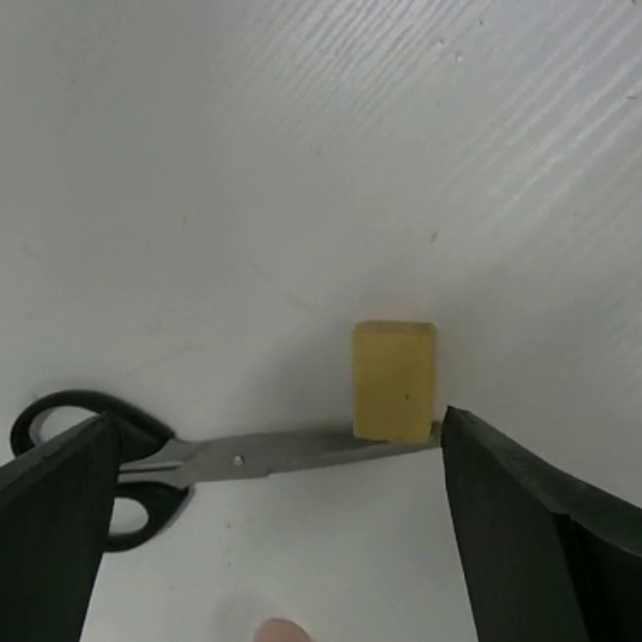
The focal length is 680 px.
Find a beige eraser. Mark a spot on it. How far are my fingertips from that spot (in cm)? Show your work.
Where the fingertips would meet: pixel (280, 428), depth ~ 14.9 cm
Beige eraser: pixel (393, 352), depth ~ 19.0 cm
Forward = object depth - fingertip depth = 19.0 - 14.9 = 4.1 cm
Right of the fingertips ~ 3.0 cm
Down from the fingertips ~ -1.6 cm
Total distance = sqrt(forward**2 + right**2 + down**2) = sqrt(4.1**2 + 3.0**2 + (-1.6)**2) = 5.3 cm
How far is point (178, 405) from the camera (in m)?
0.229
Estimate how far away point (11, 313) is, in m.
0.235
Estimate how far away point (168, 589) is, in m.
0.261
